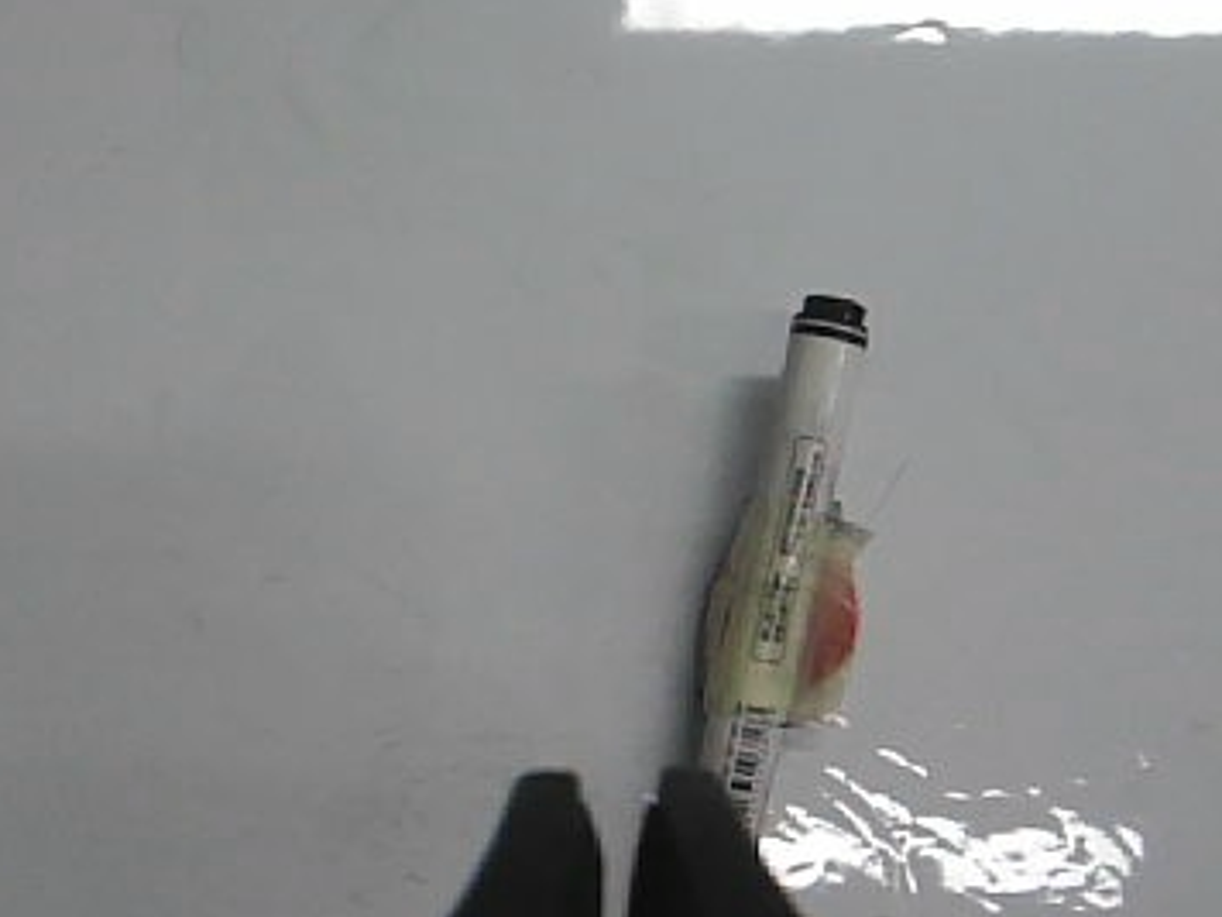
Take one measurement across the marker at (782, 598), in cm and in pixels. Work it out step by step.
Actual span ~ 9.4 cm
Edge pixels: (769, 789), (804, 299)
Span in pixels = sqrt((804 - 769)**2 + (789 - 299)**2) = 491 px
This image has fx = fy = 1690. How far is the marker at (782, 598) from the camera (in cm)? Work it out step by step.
Distance = focal length * actual span / span in pixels = 1690 * 9.4 / 491 = 32.4 cm
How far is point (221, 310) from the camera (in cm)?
34.7
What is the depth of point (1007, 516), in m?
0.354
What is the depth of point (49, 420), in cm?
34.0
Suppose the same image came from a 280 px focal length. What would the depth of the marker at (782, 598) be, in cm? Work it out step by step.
Distance = focal length * actual span / span in pixels = 280 * 9.4 / 491 = 5.4 cm
